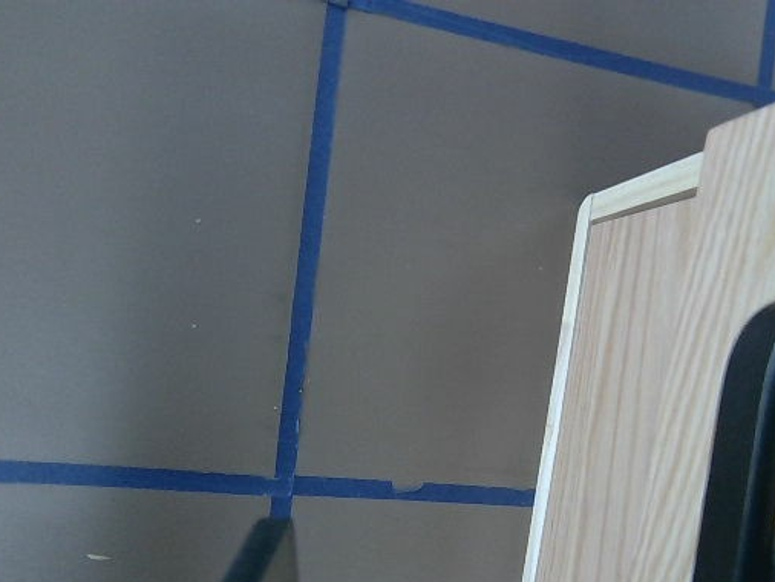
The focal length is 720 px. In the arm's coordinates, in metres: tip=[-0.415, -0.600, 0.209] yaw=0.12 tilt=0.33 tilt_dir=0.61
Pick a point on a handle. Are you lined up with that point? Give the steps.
Handle: at (731, 521)
Going straight down, the gripper lands at: (372, 422)
Error right in the picture ≈ 0.031 m
Error up in the picture ≈ 0.011 m, after correcting for the viewing angle (in raw pixels, the point is below the landing spot)
Picture right, in the arm's axes = (cos(yaw), sin(yaw)) = (cos(0.12), sin(0.12)) = (0.993, 0.120)
Picture up, in the arm's axes = (-sin(yaw), cos(yaw)) = (-0.120, 0.993)
Move = error right × picture right + error up × picture up = 0.031 × (0.993, 0.120) + 0.011 × (-0.120, 0.993) = (0.029, 0.015) m
New position = tip + move = (-0.415, -0.600) + (0.029, 0.015) = (-0.386, -0.585) m
Length of the move = √(0.029² + 0.015²) = 0.033 m
Lined up (within 0.02 m)? 0.033 ≥ 0.02, so no
